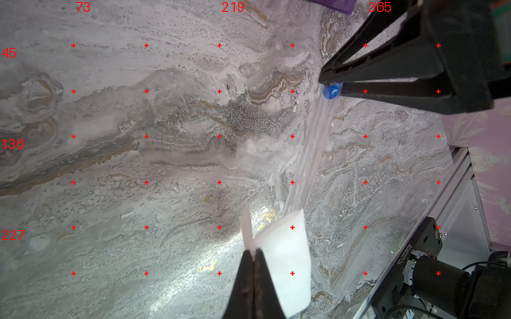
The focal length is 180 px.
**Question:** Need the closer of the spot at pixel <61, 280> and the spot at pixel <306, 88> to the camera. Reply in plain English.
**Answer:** The spot at pixel <61, 280>.

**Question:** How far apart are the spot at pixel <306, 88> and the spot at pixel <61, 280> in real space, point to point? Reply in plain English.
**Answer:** Roughly 11.1 inches in a straight line.

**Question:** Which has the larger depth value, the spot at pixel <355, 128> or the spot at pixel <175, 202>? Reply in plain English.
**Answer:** The spot at pixel <355, 128> is the more distant one.

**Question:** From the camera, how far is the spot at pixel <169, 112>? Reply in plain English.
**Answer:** Its depth is about 6.4 inches.

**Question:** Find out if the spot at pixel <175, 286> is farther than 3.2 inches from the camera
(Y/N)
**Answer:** Y

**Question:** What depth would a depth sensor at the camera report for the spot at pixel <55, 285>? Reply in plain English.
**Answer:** 5.2 inches from the camera.

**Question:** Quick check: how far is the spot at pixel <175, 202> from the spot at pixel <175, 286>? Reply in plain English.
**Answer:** Roughly 2.8 inches in a straight line.

